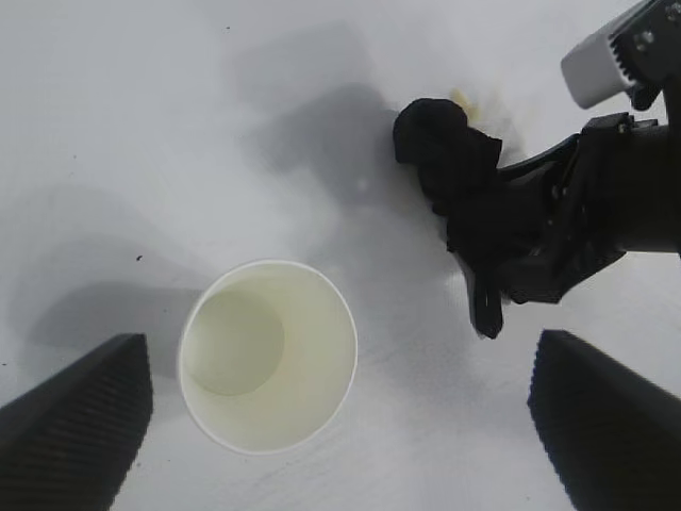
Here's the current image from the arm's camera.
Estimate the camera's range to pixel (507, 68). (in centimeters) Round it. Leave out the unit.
38
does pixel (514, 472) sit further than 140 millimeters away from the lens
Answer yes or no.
Yes
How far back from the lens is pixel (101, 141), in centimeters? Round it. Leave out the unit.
27
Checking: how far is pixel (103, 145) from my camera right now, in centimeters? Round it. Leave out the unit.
27
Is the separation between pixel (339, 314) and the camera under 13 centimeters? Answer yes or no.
No
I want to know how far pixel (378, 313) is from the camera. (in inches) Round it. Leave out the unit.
13
